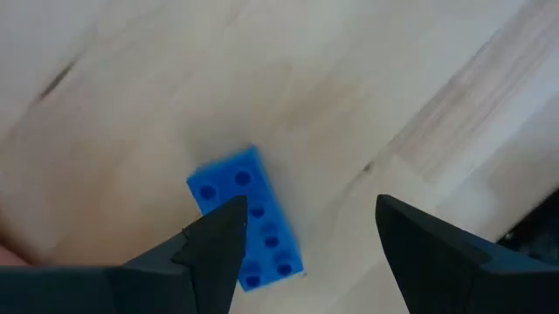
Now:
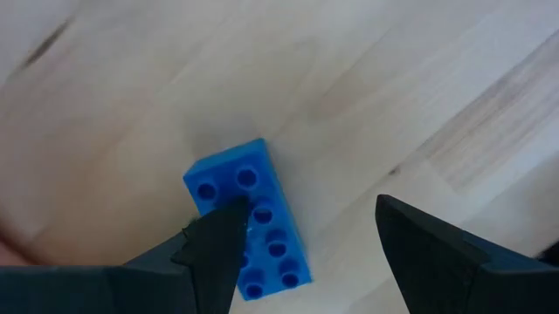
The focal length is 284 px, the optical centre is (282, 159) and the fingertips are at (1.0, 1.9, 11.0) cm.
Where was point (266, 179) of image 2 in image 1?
[259, 178]
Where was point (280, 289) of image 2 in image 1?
[276, 278]
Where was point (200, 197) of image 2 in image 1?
[202, 198]
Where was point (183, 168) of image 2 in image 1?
[185, 174]
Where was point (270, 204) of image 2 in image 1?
[263, 200]
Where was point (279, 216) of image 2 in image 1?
[272, 211]
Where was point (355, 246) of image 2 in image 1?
[342, 237]
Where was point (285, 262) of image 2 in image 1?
[279, 253]
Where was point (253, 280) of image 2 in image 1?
[251, 271]
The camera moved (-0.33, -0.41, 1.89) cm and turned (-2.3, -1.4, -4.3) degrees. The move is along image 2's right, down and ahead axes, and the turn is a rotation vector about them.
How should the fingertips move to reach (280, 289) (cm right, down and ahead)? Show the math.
Match in image 1: (276, 278)
Lens distortion: small
With the camera's turn undone = (276, 278) rotated by (2.3, 1.4, 4.3) degrees = (275, 264)
Parallax in y = 264 - 289 = -25 px
Pixels from centre = 264 - 159 = 105 px
Depth = (focal length × move down - pixels from centre × move ahead) / parallax = (284 × (-0.41) - 105 × 1.89) / (-25) = (-116.44 - 198.45) / (-25) = -314.89 / (-25) = 12.6 cm
Right of the camera = (x - centre x) × depth / focal length = (280 - 282) × 12.6 / 284 = -0.1 cm
Down from the camera = (y - centre y) × depth / focal length = (289 - 159) × 12.6 / 284 = 5.8 cm
From the fingertips = (right, down, depth) - fingertips = (-0.1, 5.8, 12.6) - (1.0, 1.9, 11.0) = (-1.1, 3.9, 1.6) cm
Between the fingers? no
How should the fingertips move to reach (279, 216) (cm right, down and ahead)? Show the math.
Match in image 1: (272, 211)
Lens distortion: small
With the camera's turn undone = (272, 211) rotated by (2.3, 1.4, 4.3) degrees = (276, 199)
Parallax in y = 199 - 216 = -17 px
Pixels from centre = 199 - 159 = 40 px
Depth = (focal length × move down - pixels from centre × move ahead) / parallax = (284 × (-0.41) - 40 × 1.89) / (-17) = (-116.44 - 75.6) / (-17) = -192.04 / (-17) = 11.3 cm
Right of the camera = (x - centre x) × depth / focal length = (279 - 282) × 11.3 / 284 = -0.1 cm
Down from the camera = (y - centre y) × depth / focal length = (216 - 159) × 11.3 / 284 = 2.3 cm
From the fingertips = (right, down, depth) - fingertips = (-0.1, 2.3, 11.3) - (1.0, 1.9, 11.0) = (-1.1, 0.4, 0.3) cm
Between the fingers? yes
